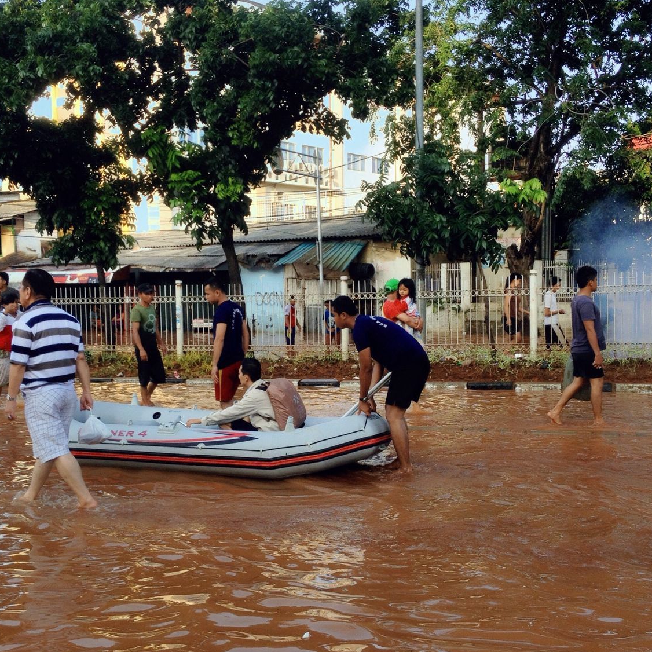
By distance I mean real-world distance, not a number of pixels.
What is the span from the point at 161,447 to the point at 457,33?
16064 mm

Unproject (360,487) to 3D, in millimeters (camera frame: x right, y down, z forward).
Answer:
(294, 1377, 7131)

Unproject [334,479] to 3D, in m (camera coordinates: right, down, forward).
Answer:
(0.08, 1.36, 7.43)

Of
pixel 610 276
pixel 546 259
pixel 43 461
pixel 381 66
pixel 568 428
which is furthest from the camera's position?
pixel 546 259

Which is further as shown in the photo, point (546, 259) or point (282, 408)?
point (546, 259)

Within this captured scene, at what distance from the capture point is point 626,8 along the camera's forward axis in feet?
67.3

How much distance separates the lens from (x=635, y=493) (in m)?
6.67

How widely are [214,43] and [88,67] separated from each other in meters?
2.84

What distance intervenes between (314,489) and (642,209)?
58.6 ft

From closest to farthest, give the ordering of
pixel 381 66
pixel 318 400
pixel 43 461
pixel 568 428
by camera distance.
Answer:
1. pixel 43 461
2. pixel 568 428
3. pixel 318 400
4. pixel 381 66

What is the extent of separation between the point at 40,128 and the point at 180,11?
175 inches

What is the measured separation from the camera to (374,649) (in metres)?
3.76

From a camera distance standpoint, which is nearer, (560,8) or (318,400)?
(318,400)

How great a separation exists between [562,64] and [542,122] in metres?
1.90

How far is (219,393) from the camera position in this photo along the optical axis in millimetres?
9036

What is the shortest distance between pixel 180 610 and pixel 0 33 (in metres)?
18.5

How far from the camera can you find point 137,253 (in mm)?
31652

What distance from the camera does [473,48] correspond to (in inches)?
814

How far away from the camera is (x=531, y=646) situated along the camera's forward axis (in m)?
3.75

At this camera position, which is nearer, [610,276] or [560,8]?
[610,276]

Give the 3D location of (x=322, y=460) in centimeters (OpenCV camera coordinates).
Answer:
(-3, 115, 712)

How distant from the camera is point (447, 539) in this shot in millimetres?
5495

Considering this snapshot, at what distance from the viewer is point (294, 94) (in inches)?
776
